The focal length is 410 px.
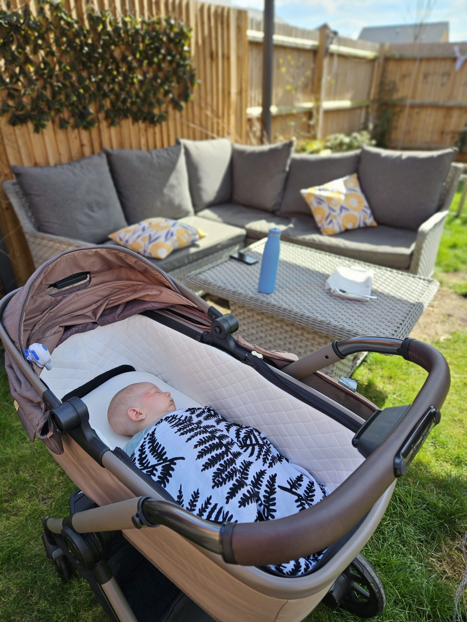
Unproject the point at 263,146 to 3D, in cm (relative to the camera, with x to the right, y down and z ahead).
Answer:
(26, -146, 362)

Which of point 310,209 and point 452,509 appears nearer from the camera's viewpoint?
point 452,509

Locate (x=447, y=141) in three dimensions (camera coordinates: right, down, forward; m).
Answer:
(3.71, -2.94, 7.05)

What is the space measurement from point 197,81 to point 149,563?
384 cm

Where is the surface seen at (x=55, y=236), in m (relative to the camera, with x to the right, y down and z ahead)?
(-1.06, -0.44, 2.43)

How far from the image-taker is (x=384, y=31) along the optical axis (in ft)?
47.0

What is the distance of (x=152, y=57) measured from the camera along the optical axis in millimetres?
3344

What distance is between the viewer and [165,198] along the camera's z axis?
3182 millimetres

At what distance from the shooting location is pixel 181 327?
1596mm

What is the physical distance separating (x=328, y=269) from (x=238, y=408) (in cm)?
126

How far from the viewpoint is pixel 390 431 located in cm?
81

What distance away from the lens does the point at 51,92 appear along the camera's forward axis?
9.08 ft

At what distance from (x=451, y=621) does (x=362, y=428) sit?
920mm

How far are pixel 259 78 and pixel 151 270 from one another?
428 centimetres

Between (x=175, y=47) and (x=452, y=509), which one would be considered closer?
(x=452, y=509)

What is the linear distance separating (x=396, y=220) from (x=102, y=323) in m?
2.45

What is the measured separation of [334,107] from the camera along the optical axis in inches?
251

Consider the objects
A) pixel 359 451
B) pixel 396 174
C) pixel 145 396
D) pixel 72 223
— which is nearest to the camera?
pixel 359 451

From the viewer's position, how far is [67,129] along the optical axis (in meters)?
2.95

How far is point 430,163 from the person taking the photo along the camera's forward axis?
9.83ft

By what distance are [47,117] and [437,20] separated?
893 cm

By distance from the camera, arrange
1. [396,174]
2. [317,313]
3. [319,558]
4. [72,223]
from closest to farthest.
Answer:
[319,558] < [317,313] < [72,223] < [396,174]

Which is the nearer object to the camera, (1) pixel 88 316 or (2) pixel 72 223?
(1) pixel 88 316
